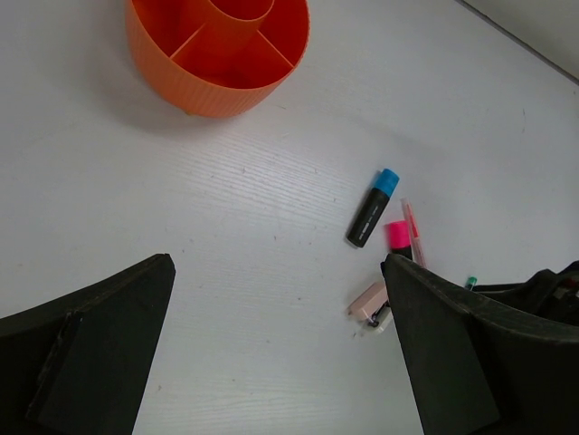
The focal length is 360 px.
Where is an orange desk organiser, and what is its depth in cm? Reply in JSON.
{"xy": [213, 56], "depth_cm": 30.6}
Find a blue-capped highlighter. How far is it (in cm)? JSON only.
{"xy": [378, 197], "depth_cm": 43.4}
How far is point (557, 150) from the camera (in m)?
0.640
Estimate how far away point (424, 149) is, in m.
0.494
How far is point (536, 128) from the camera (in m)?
0.617
